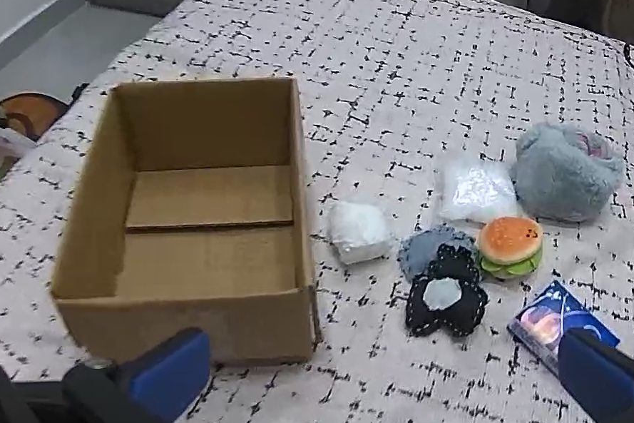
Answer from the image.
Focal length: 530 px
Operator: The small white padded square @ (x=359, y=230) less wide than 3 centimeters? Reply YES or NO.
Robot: NO
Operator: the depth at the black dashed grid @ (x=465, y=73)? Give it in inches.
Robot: I'd estimate 23.9 inches.
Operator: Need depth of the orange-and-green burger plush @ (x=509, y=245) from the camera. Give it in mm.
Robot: Approximately 378 millimeters.
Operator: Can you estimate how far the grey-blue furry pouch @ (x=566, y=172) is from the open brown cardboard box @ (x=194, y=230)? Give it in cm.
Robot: About 30.1 centimeters.
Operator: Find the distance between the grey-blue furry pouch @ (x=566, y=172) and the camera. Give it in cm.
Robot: The depth is 40.9 centimeters.
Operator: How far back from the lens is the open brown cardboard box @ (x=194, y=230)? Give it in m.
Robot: Maybe 0.402 meters.
